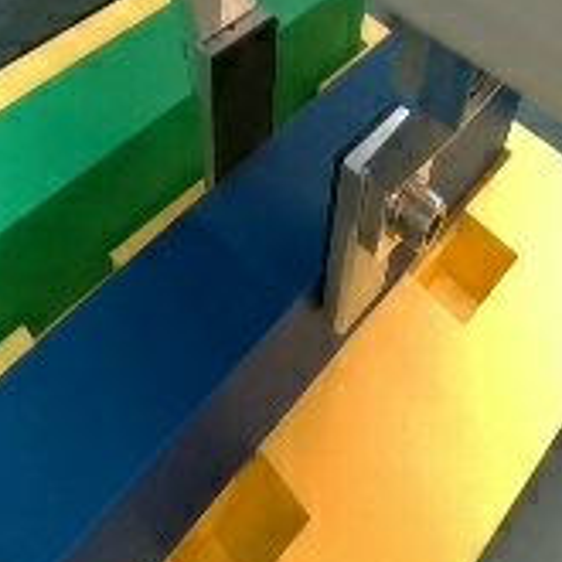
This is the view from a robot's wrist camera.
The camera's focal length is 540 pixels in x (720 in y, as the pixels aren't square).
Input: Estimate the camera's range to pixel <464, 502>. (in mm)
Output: That's 142mm.
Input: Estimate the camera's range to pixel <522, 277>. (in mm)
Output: That's 181mm.
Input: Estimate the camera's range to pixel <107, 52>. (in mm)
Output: That's 188mm.
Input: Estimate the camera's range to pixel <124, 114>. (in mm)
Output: That's 173mm.
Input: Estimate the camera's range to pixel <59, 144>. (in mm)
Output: That's 165mm.
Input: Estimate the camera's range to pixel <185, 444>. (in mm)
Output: That's 110mm.
